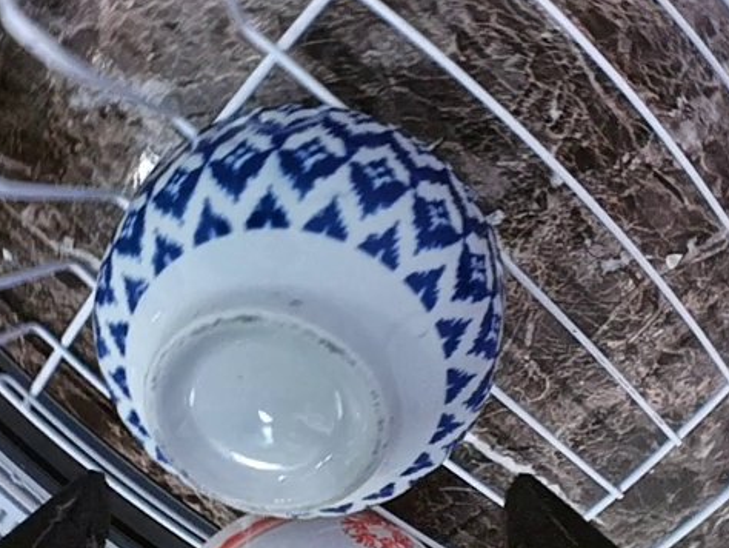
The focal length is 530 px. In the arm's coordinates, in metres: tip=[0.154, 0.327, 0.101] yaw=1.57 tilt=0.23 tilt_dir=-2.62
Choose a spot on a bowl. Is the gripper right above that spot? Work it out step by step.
Bowl: at (300, 294)
Where the gripper would land: (311, 487)
Offset right in the picture ≈ -0.002 m
Offset up in the picture ≈ 0.041 m
Picture right, in the arm's axes = (cos(yaw), sin(yaw)) = (cos(1.57), sin(1.57)) = (0.001, 1.000)
Picture up, in the arm's axes = (-sin(yaw), cos(yaw)) = (-1.000, 0.001)
Move = offset right × picture right + offset up × picture up = -0.002 × (0.001, 1.000) + 0.041 × (-1.000, 0.001) = (-0.041, -0.002) m
Goal = tip + move = (0.154, 0.327) + (-0.041, -0.002) = (0.113, 0.325) m
Distance to move = √((-0.041)² + (-0.002)²) = 0.041 m
Lined up (within 0.02 m)? 0.041 ≥ 0.02, so no
